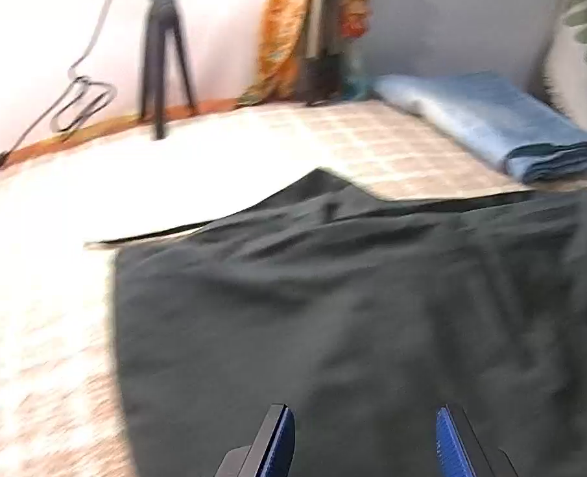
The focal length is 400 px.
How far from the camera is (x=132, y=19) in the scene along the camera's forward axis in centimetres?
41.2

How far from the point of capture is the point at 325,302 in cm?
22.3

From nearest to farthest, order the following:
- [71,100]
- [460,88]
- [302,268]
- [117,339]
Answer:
[117,339], [302,268], [71,100], [460,88]

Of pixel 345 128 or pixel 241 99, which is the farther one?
pixel 241 99

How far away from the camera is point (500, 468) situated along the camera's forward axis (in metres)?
0.069

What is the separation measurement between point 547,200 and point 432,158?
138 mm

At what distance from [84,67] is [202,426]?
0.466 meters

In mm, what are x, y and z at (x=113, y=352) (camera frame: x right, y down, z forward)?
(-103, 57, 200)

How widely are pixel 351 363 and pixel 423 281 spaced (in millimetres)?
76

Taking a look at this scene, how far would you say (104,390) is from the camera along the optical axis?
0.613 ft

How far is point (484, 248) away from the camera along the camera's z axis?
0.255 metres

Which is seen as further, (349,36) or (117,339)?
(349,36)

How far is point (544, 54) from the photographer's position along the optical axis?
26.70 inches

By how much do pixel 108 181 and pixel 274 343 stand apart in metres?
0.258

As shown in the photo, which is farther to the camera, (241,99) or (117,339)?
(241,99)

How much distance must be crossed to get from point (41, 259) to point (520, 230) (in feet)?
1.218

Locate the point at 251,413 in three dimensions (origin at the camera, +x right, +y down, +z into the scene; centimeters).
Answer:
(-2.1, 7.7, 16.8)

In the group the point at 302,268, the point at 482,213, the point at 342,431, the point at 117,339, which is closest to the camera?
the point at 342,431

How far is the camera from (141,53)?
44.4 cm

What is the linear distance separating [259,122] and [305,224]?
24.6 centimetres

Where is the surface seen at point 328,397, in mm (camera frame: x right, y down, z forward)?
(15, 73, 175)

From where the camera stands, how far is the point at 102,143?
1.420 feet

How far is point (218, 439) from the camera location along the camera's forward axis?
0.157 m
